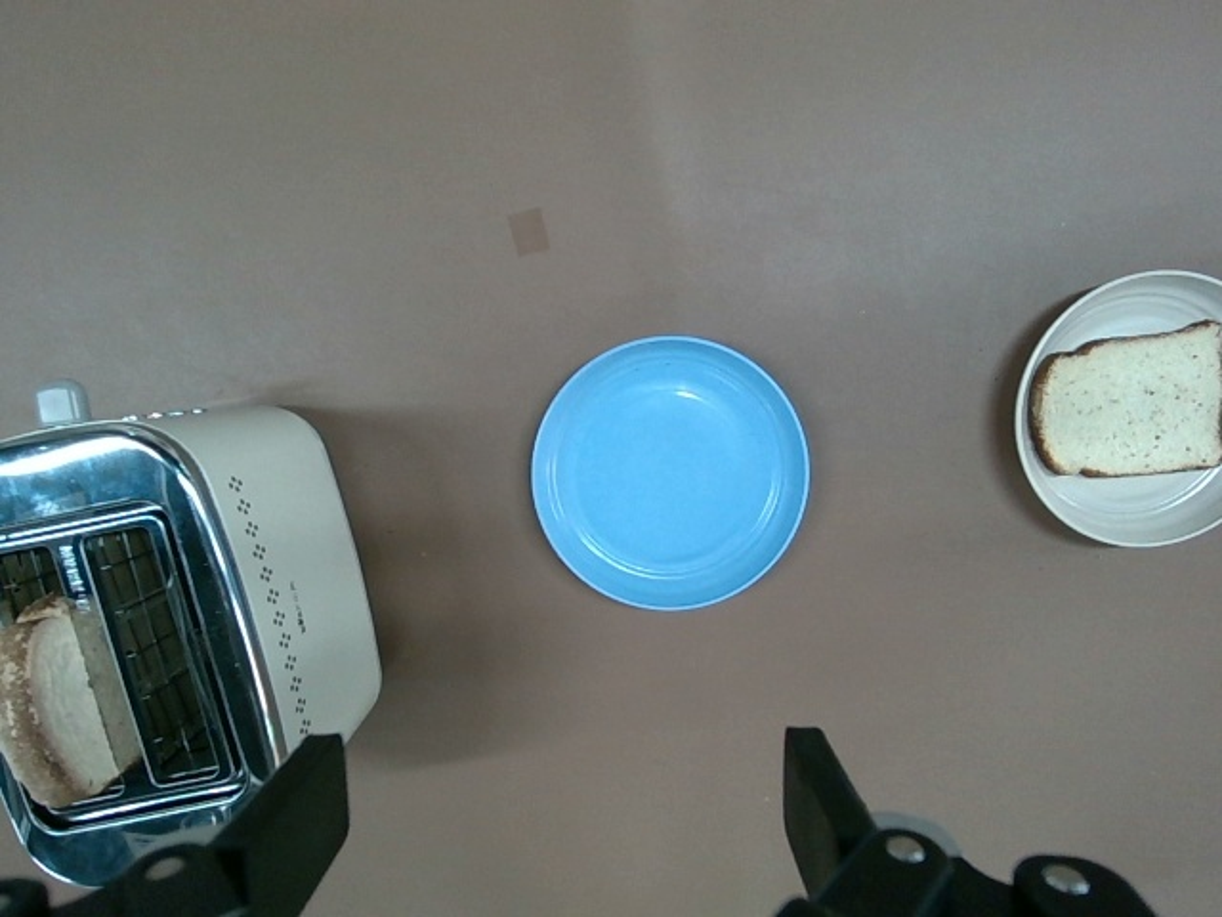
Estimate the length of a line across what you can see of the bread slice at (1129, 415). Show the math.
Real span ~ 10.0 cm
Edge pixels: (1121, 338), (1136, 475)
Span in pixels = sqrt((1136 - 1121)**2 + (475 - 338)**2) = 138 px
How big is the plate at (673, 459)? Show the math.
Real span ~ 19.9 cm
Edge pixels: (533, 473), (808, 473)
Span in pixels = 808 - 533 = 275 px
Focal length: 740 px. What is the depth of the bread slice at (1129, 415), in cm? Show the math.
Distance = focal length * real span / span in pixels = 740 * 10.0 / 138 = 53.6 cm
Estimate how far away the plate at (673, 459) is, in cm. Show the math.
Distance = focal length * real span / span in pixels = 740 * 19.9 / 275 = 53.5 cm
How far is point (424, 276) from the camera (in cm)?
53.5
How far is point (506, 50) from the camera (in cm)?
51.5
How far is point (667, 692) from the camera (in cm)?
57.6
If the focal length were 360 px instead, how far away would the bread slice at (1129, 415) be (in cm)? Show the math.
Distance = focal length * real span / span in pixels = 360 * 10.0 / 138 = 26.1 cm
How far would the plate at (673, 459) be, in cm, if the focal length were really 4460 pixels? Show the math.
Distance = focal length * real span / span in pixels = 4460 * 19.9 / 275 = 322.7 cm
